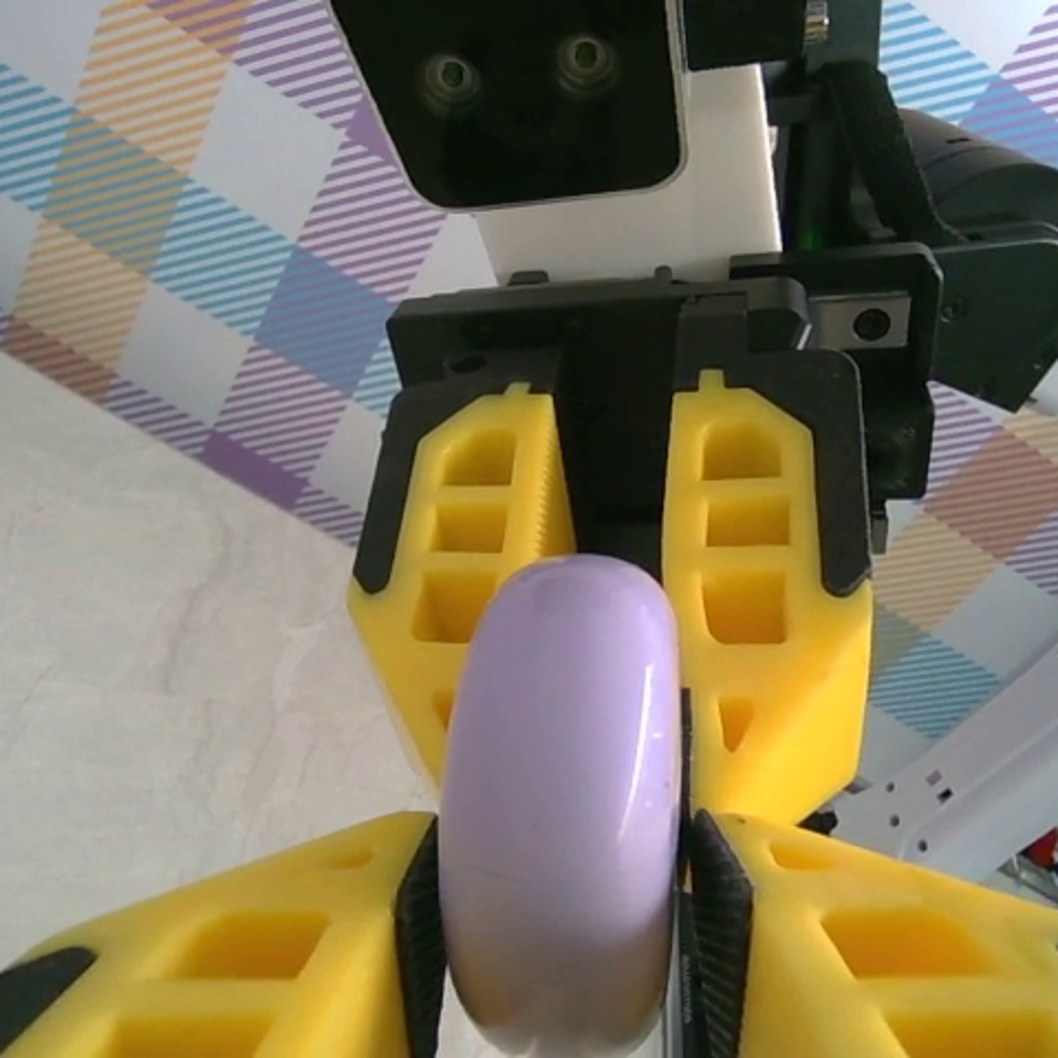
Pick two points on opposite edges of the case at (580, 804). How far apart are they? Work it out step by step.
Real size ≈ 2.1 cm
Edge pixels: (442, 799), (680, 808)
Size in the image = √((680 - 442)² + (808 - 799)²) = 238 px
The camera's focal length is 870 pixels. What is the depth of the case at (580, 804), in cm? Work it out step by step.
Distance = focal length × real size / size in the image = 870 × 2.1 / 238 = 7.7 cm
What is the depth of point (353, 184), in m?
0.63
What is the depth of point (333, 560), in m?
0.65
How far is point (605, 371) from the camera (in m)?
0.15
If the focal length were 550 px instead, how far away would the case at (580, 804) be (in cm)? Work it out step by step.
Distance = focal length × real size / size in the image = 550 × 2.1 / 238 = 4.9 cm
